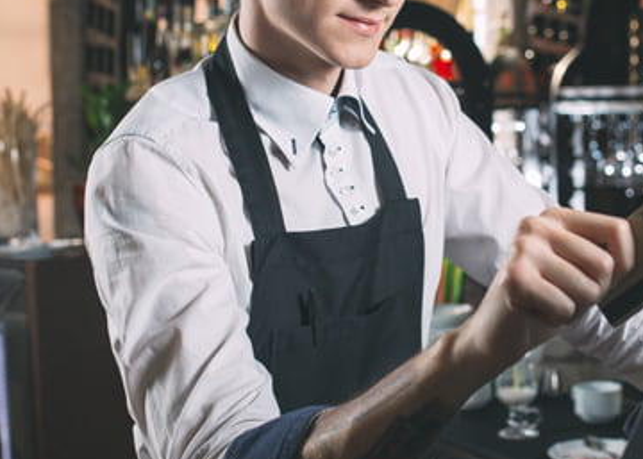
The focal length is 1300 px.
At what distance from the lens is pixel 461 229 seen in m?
1.75

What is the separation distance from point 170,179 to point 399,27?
1.91m

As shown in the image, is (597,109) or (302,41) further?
(597,109)

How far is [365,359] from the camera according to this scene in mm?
1533

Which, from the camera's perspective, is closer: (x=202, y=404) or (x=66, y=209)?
(x=202, y=404)

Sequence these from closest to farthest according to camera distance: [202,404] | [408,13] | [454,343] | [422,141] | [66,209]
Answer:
[454,343] < [202,404] < [422,141] < [408,13] < [66,209]

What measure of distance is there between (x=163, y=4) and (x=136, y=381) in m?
4.69

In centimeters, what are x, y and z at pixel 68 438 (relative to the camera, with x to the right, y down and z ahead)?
(-60, 50, 322)

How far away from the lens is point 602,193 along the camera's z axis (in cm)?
411

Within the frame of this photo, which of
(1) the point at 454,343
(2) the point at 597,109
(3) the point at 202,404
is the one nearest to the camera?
(1) the point at 454,343

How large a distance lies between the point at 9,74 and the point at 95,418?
6.43 meters

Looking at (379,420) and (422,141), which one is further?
(422,141)

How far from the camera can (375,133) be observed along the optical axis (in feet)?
5.24

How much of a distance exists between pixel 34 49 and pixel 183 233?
8.29 metres

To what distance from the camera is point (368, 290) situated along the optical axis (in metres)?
1.54

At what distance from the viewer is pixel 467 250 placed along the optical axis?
177cm

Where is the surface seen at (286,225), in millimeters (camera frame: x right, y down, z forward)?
(-40, -4, 1503)

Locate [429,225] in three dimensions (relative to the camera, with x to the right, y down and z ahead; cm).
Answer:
(14, 0, 166)

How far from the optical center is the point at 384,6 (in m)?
1.34

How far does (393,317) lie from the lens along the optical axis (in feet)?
5.14

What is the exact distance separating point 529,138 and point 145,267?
9.83 ft

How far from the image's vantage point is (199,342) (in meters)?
1.24

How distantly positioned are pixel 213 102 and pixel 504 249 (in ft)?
1.52
